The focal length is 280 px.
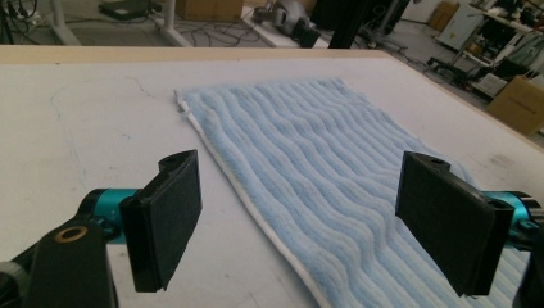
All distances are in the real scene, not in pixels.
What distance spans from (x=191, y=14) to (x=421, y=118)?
2184mm

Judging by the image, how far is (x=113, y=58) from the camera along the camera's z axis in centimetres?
29.7

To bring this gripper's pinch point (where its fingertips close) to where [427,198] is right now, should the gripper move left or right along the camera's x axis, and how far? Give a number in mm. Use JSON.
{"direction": "right", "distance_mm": 37}

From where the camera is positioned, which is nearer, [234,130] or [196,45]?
[234,130]

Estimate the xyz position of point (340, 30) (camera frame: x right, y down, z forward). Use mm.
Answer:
(360, -652, 1460)

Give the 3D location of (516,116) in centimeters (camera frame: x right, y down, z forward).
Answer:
(212.5, -33.1, 240.4)

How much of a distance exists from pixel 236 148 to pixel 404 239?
156 mm

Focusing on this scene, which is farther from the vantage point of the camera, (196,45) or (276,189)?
(196,45)

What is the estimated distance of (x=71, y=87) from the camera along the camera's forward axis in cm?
24.0

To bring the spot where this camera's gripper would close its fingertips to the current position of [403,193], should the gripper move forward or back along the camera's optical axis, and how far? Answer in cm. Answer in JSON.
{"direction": "back", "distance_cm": 1.8}

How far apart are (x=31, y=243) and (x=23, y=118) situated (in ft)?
0.353

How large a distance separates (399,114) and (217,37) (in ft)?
6.365

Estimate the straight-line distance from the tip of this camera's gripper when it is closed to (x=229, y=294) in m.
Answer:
0.086

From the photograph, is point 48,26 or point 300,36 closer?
point 48,26

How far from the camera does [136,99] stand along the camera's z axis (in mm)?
254

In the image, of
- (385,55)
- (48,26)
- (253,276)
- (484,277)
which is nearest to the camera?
(484,277)

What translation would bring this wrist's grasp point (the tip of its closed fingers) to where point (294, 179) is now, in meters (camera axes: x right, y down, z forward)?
(0.009, 0.014, 0.124)

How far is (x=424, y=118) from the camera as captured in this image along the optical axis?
1.381 feet

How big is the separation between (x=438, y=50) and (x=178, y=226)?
4.453 meters

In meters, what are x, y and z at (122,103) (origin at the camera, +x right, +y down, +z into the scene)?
(-0.132, -0.045, 0.244)

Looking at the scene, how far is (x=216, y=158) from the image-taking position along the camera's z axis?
0.228m

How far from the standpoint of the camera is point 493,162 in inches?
14.88

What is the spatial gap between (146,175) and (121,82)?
0.404 feet

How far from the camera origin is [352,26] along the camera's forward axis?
142.1 centimetres

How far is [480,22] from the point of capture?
3.211 m

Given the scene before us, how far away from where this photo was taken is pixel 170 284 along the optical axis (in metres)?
0.147

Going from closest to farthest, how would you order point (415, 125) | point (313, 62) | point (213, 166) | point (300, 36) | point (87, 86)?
1. point (213, 166)
2. point (87, 86)
3. point (415, 125)
4. point (313, 62)
5. point (300, 36)
